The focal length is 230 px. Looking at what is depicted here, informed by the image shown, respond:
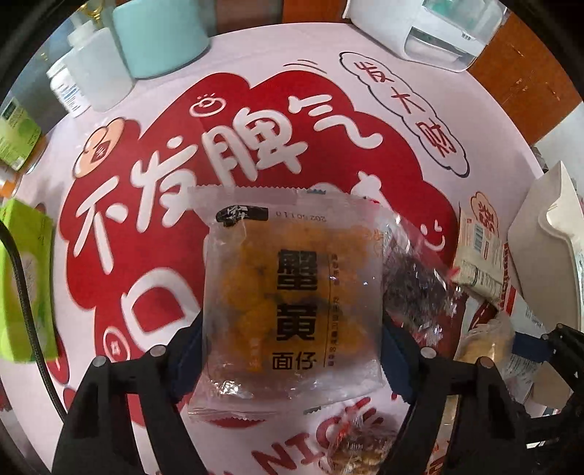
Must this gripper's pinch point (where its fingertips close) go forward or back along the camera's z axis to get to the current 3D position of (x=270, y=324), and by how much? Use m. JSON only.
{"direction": "back", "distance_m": 0.046}

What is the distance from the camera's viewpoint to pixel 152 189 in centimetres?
14.1

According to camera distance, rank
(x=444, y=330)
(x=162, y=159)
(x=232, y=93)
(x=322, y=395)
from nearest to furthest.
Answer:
(x=322, y=395) → (x=444, y=330) → (x=162, y=159) → (x=232, y=93)

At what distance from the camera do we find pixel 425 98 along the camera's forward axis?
0.662ft

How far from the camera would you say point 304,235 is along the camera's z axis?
94 millimetres

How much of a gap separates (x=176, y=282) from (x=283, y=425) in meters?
0.114

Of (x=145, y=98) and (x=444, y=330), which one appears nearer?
(x=444, y=330)

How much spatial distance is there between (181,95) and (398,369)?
26.9 cm

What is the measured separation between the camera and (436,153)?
0.575 ft

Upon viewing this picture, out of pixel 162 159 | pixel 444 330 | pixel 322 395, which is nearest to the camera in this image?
pixel 322 395

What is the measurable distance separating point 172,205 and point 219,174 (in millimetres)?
40

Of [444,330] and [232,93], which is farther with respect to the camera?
[232,93]

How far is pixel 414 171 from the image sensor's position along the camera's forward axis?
16.5cm

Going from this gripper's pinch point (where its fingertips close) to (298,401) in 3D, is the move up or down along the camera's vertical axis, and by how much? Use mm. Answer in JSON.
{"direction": "down", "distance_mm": 33}

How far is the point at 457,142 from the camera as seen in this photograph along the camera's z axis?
0.187 m

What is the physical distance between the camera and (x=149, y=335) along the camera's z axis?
0.382 feet

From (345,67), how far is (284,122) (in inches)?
5.42

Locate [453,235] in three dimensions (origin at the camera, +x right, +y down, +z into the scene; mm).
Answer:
(138, -11, 154)

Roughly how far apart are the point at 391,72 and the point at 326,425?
1.253 ft

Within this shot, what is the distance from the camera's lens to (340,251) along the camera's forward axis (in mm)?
95

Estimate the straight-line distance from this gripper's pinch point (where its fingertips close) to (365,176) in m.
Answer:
0.109

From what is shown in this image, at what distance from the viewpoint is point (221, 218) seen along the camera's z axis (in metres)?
0.095

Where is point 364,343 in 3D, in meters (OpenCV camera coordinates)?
(0.033, 0.042, 0.089)

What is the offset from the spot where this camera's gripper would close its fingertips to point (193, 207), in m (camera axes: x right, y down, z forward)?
(-0.064, -0.061, 0.007)

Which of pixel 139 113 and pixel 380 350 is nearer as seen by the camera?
pixel 380 350

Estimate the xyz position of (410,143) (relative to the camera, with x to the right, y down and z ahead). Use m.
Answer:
(0.114, -0.098, 0.174)

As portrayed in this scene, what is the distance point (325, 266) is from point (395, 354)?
48 millimetres
